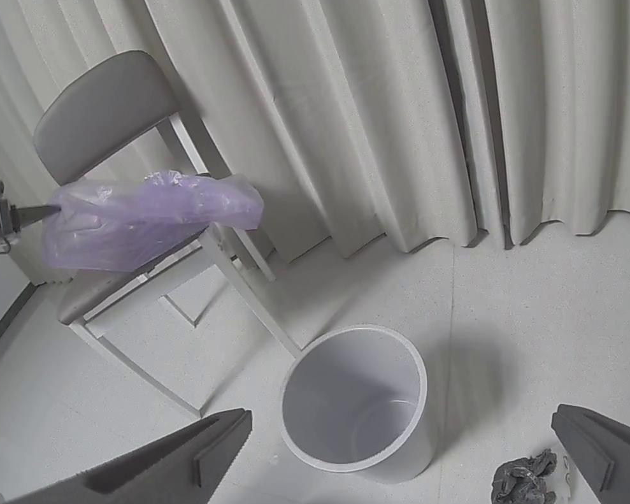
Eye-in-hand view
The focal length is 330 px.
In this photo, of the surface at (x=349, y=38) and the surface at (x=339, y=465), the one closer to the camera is the surface at (x=339, y=465).
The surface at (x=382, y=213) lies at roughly 939mm from the camera.
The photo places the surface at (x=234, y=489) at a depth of 638mm.
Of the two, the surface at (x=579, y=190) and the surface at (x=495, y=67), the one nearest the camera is the surface at (x=495, y=67).
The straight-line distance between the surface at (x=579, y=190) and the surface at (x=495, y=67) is 376mm.
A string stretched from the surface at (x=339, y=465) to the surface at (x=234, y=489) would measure 426mm.
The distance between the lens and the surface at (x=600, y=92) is 465mm.
